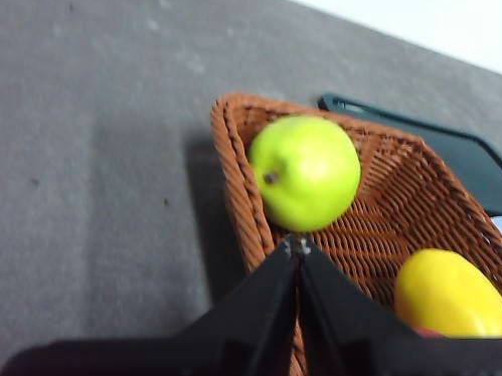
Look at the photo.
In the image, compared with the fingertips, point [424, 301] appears lower.
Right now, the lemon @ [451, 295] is 14.1 centimetres from the gripper tips.
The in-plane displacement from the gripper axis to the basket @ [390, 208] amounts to 7.7 centimetres right and 9.9 centimetres down.
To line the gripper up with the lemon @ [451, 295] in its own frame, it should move 8.1 centimetres right and 7.9 centimetres down.
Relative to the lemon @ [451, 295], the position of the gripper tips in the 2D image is higher.
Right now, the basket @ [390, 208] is 25.7 centimetres from the gripper tips.
